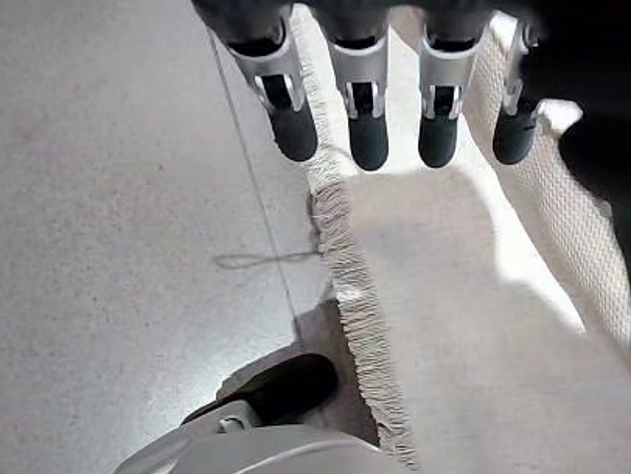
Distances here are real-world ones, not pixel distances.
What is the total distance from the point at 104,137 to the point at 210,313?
9.62 inches

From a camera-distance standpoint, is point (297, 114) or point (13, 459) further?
point (13, 459)

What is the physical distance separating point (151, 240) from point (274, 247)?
0.142 m

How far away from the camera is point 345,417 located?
22.49 inches

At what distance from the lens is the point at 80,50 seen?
0.653 meters

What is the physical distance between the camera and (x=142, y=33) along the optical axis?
65.5cm

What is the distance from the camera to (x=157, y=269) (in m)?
0.601

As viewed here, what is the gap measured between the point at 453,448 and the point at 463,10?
1.065ft

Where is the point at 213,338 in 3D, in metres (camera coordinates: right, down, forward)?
(-0.119, 0.121, 0.585)

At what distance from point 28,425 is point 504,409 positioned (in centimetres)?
51.5

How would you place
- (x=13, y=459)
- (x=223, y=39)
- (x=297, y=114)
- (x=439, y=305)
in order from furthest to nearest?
(x=13, y=459) → (x=439, y=305) → (x=297, y=114) → (x=223, y=39)

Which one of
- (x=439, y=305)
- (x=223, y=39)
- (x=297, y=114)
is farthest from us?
(x=439, y=305)

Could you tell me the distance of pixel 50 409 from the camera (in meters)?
0.565

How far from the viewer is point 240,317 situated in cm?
59.0

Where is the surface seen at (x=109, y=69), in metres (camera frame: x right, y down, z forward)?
(-0.243, -0.198, 0.648)

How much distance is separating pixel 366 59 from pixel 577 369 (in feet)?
0.782

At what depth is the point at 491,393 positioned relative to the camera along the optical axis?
0.315m

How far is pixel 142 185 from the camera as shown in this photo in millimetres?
621

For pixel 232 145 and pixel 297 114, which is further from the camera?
pixel 232 145

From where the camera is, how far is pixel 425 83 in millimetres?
165

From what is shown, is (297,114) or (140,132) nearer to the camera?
(297,114)

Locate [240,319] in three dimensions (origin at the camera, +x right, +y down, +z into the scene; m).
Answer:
(-0.089, 0.100, 0.590)

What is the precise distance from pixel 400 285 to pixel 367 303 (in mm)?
35
